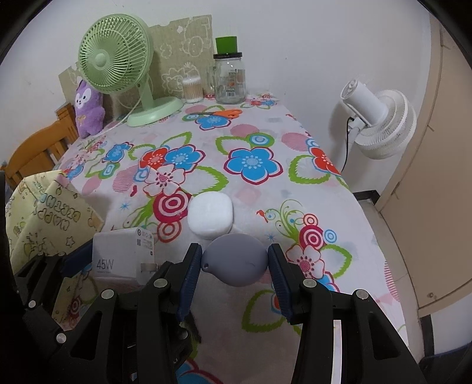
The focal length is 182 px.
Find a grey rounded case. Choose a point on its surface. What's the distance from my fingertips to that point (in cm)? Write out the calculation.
Where the fingertips would meet: pixel (235, 252), depth ≈ 12.9 cm
Grey rounded case: pixel (236, 260), depth ≈ 11.3 cm
Forward = object depth − fingertip depth = 11.3 − 12.9 = -1.6 cm
Right of the fingertips ≈ 0.0 cm
Down from the fingertips ≈ 0.1 cm
Total distance = √(forward² + right² + down²) = √((-1.6)² + 0.0² + 0.1²) = 1.6 cm
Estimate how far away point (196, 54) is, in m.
0.41
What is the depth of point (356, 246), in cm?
15.8
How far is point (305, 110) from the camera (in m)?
0.58
